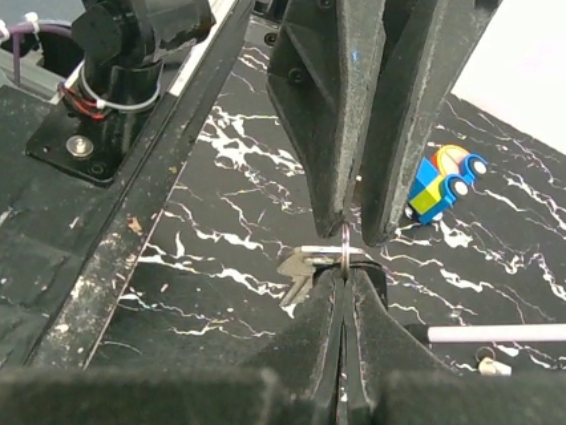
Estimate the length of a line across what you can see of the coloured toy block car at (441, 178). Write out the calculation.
True size ≈ 10.1 cm
Endpoints: (409, 216), (467, 150)
Size in the image = √((467 − 409)² + (216 − 150)²) = 88 px
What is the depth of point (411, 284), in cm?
51.7
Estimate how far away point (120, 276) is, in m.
0.399
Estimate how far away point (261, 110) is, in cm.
54.4
